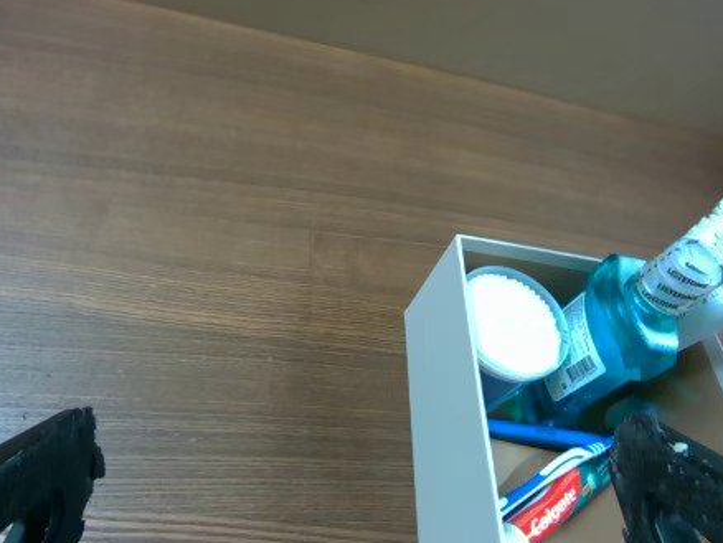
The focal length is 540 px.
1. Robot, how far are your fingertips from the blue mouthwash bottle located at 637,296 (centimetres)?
approx. 27.8 cm
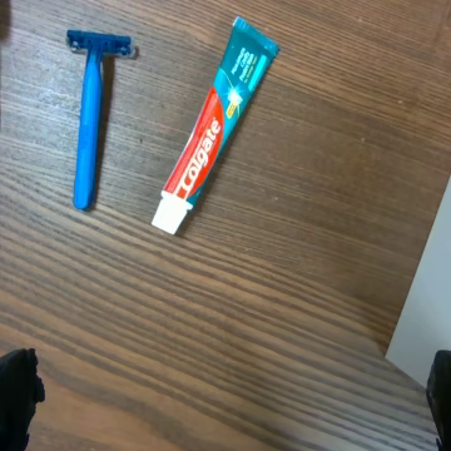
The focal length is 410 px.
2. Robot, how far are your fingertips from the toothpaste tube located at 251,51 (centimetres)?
approx. 22.2 cm
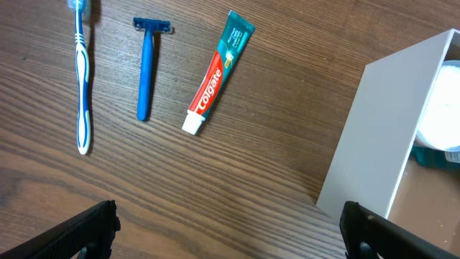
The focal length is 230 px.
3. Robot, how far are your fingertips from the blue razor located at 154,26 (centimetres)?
approx. 23.3 cm
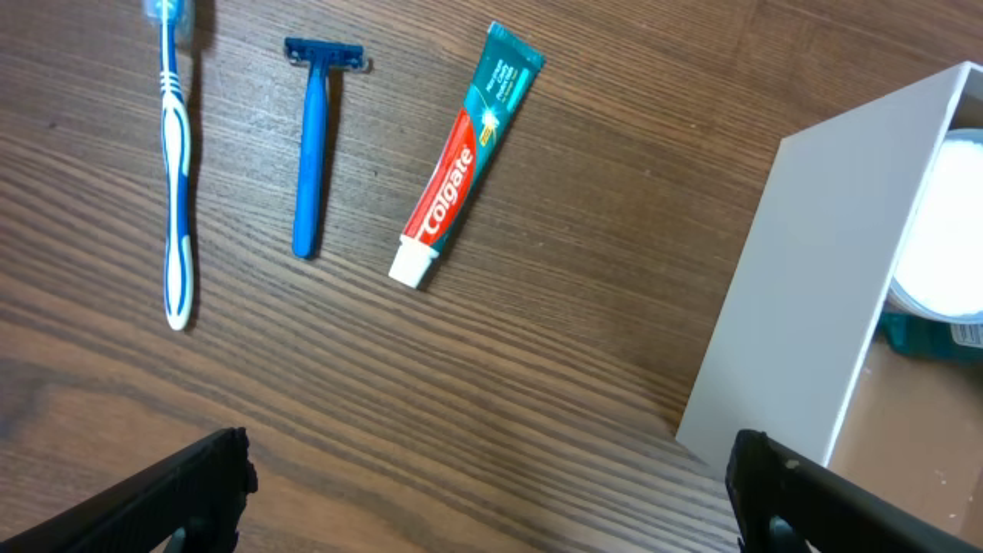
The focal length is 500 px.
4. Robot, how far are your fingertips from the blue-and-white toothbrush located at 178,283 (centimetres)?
approx. 22.9 cm
